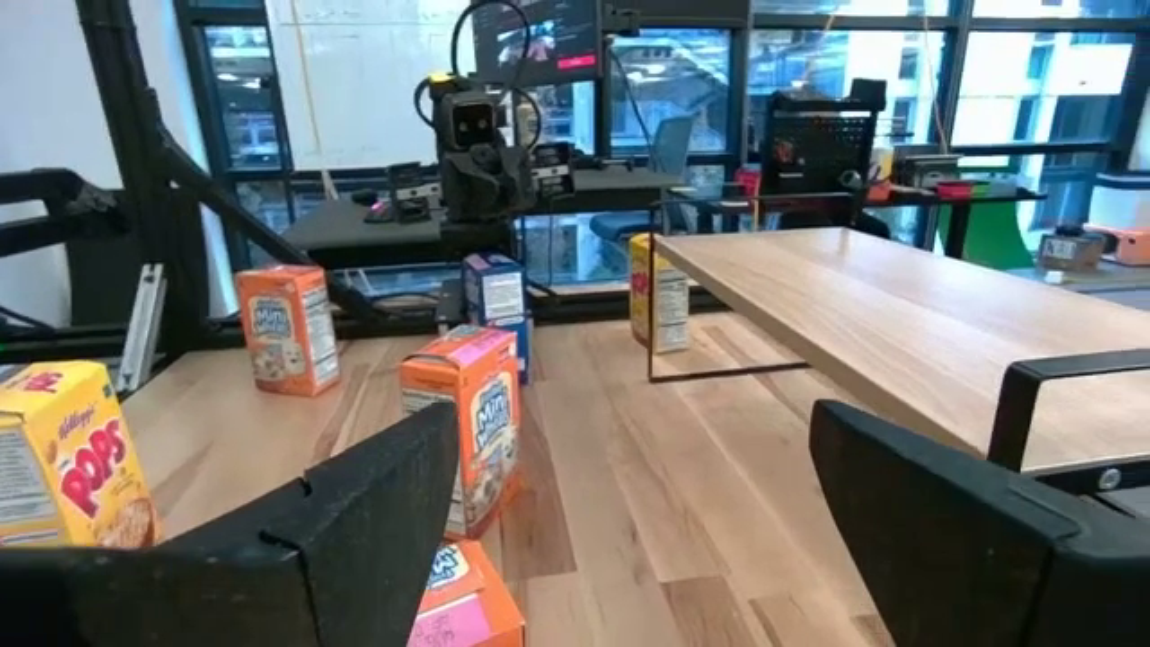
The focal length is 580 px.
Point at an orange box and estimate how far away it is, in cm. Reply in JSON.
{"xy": [284, 311], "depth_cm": 54.8}
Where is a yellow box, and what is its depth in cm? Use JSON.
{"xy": [672, 290], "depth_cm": 63.6}
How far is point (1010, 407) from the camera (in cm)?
17.3
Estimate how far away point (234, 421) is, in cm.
52.4
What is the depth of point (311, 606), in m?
0.06
